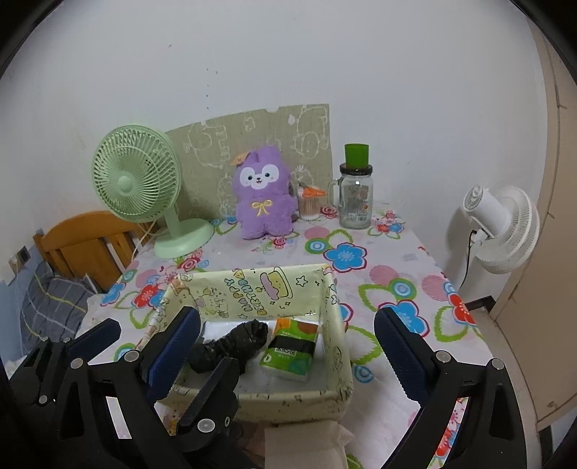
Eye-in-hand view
<question>Is the distance from the camera to the point at [359, 171] smaller than the distance from the camera to the point at [133, 165]? Answer yes or no.</question>
<answer>no</answer>
<question>which one is more distant the point at [417, 202] or the point at [377, 241]</question>
<answer>point at [417, 202]</answer>
<question>the depth at the point at [316, 144] in cm? Just the number.</question>
<answer>51.6</answer>
<question>Depth of the point at [428, 218] from the viewer in cm? Just the number.</question>
<answer>61.9</answer>
<question>From the camera, how far is the point at [440, 96] in cm? Just the number.</question>
<answer>40.6</answer>
<question>distance the point at [428, 218] and the point at [377, 241]
In cm, please. Just the number.</question>
<answer>34.1</answer>
<question>Between the point at [359, 171] and the point at [417, 202], what's the distance in cm? Just the number.</question>
<answer>31.6</answer>
